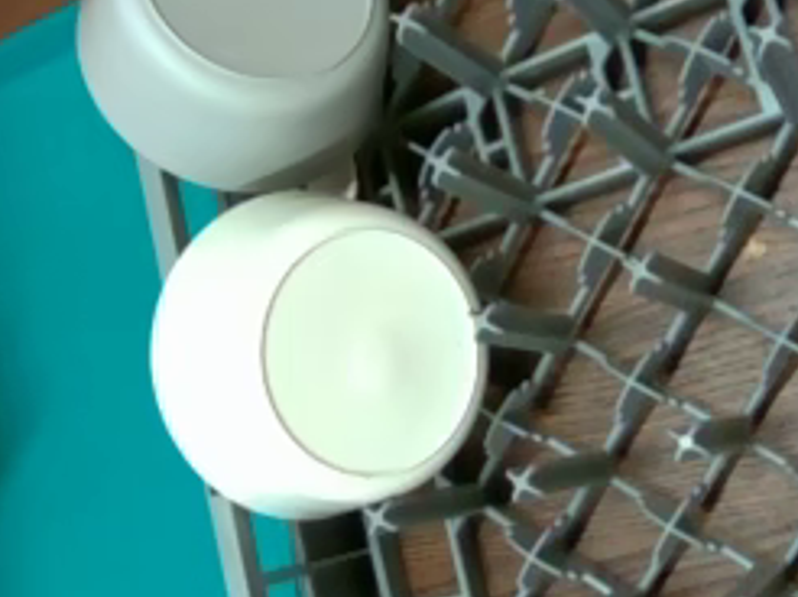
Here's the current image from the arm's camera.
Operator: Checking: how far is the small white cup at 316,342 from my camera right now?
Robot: The small white cup at 316,342 sits about 33.5 centimeters away.
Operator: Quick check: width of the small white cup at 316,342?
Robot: Somewhere near 10.9 centimeters.
